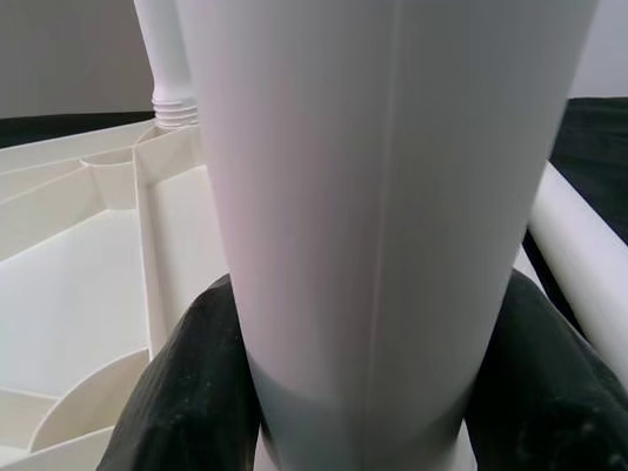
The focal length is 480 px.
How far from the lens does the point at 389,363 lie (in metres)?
0.056

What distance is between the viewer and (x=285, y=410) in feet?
0.216

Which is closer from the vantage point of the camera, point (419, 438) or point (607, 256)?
point (419, 438)

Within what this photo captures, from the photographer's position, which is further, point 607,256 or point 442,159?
point 607,256

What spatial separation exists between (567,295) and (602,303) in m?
0.024

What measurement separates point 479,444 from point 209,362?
0.041 m

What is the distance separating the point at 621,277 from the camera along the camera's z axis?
191 millimetres

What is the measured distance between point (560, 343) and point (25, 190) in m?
0.306

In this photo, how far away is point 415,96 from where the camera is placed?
0.048 metres

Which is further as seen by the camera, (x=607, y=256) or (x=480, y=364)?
(x=607, y=256)

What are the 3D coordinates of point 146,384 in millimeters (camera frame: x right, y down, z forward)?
(-22, 19, 61)

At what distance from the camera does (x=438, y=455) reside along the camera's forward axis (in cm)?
7.1

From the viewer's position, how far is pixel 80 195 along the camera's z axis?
27.6 cm

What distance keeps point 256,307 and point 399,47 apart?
34 millimetres

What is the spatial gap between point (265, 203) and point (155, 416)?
29 mm

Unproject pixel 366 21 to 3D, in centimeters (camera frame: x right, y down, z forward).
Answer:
(0.5, -2.0, 4.5)

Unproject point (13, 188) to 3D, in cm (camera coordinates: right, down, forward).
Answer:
(-18.2, -2.9, 28.6)

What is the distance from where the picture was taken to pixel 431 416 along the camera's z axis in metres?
0.064

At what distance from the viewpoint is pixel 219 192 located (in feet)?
0.186

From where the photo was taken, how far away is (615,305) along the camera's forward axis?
7.14 inches
